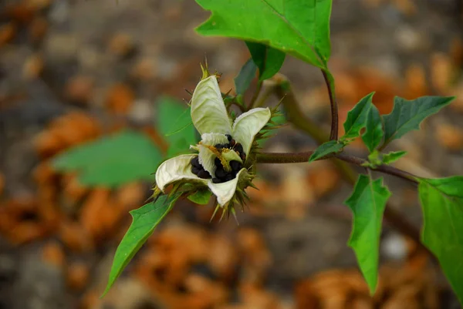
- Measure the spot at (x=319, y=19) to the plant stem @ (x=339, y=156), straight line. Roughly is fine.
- They're about 2 inches apart.
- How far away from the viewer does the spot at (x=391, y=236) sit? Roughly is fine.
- 25 inches, roughly.
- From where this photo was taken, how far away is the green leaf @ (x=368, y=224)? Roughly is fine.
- That's 12 inches.
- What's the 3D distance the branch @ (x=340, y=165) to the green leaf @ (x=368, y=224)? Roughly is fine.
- That's roughly 5 inches.
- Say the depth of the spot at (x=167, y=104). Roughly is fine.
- The camera is 24 inches from the spot at (x=167, y=104).
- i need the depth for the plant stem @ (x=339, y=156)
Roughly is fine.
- That's 13 inches.
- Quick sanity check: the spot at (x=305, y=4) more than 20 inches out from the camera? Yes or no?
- no
